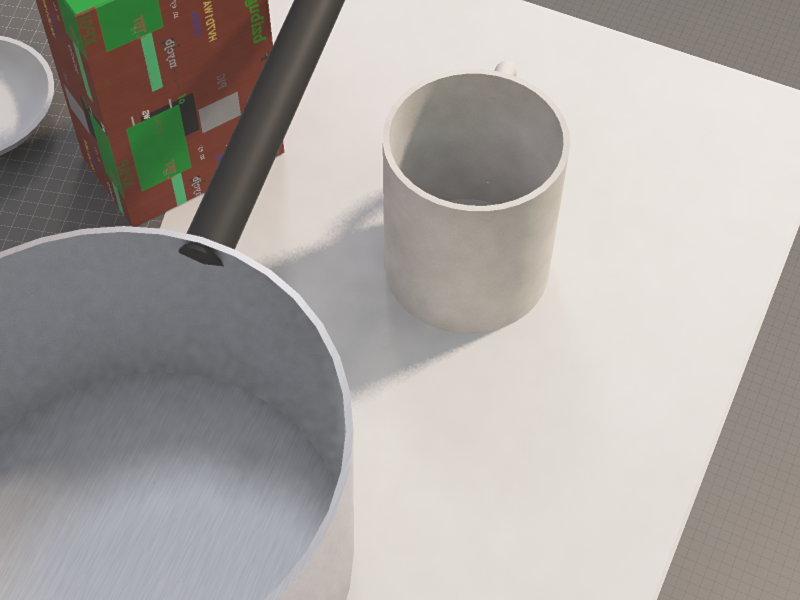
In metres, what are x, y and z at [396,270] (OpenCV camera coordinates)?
(-0.002, -0.015, 0.664)

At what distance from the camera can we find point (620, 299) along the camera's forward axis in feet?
2.250

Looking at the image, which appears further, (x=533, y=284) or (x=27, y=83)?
(x=27, y=83)

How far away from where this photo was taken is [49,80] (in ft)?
2.433

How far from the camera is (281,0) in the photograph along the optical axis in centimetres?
81.0

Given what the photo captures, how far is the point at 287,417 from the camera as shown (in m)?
0.641

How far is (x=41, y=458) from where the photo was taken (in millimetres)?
629

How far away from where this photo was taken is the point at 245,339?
0.610 meters

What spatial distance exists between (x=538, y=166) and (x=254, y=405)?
0.185 metres

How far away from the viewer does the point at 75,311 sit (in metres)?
0.605

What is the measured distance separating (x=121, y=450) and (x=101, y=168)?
162mm

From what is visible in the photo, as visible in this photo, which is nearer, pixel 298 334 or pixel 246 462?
pixel 298 334

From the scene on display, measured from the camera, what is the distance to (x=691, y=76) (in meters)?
0.775

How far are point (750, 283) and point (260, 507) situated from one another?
28.0 centimetres

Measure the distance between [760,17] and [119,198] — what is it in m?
1.306

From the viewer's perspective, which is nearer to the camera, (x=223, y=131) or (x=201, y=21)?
(x=201, y=21)

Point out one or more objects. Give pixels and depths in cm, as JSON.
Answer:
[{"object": "mug", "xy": [472, 164], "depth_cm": 69.4}]

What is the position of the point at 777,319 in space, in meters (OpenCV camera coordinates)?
(0.432, 0.022, 1.519)
